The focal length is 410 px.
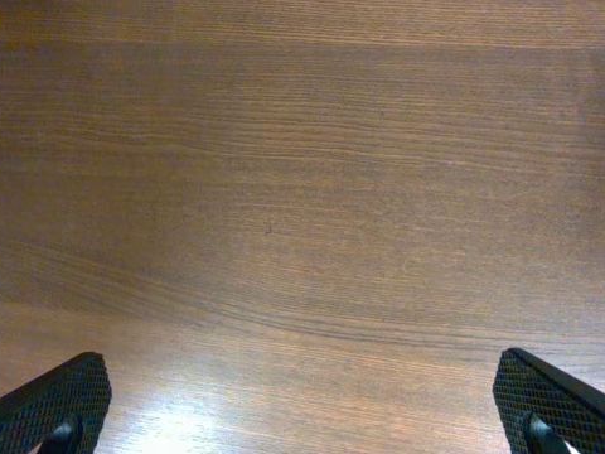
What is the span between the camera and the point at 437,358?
366mm

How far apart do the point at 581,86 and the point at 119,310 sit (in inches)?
18.68

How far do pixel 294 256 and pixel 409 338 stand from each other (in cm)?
12.8

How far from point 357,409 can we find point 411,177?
0.220 metres

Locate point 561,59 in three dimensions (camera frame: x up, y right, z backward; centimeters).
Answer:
(14.0, 21.8, -33.9)

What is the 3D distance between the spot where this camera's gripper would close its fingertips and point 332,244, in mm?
285

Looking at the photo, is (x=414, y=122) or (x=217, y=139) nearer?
(x=414, y=122)

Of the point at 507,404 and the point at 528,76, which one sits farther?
the point at 528,76

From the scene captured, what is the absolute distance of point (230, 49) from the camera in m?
0.388

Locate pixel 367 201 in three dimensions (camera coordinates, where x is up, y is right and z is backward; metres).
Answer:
(0.023, 0.059, -0.371)

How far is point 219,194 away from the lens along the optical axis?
1.296 ft

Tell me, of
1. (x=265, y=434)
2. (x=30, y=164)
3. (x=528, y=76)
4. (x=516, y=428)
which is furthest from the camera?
(x=30, y=164)

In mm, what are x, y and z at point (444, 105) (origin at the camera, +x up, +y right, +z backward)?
(107, 124, -357)

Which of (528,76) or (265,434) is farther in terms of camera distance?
(265,434)

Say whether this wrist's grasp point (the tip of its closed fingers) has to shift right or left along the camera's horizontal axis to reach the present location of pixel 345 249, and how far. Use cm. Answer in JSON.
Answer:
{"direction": "right", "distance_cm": 4.0}

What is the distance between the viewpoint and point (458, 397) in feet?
1.196

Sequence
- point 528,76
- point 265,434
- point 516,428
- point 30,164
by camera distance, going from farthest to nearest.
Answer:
point 30,164
point 265,434
point 528,76
point 516,428

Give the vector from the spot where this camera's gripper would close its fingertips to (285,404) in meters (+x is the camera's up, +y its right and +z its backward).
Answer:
(-0.136, -0.016, -0.297)

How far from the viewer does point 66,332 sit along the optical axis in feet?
1.409

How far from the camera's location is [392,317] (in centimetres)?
37.2

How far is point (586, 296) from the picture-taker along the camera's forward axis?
343 millimetres

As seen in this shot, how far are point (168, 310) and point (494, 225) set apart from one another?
1.042 ft

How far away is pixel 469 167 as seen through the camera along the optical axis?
355 millimetres

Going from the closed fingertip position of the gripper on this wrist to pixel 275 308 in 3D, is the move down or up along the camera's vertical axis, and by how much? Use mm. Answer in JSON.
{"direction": "down", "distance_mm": 43}

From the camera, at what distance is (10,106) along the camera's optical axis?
0.430 meters

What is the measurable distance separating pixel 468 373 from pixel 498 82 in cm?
25.6

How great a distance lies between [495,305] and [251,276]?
0.730 ft
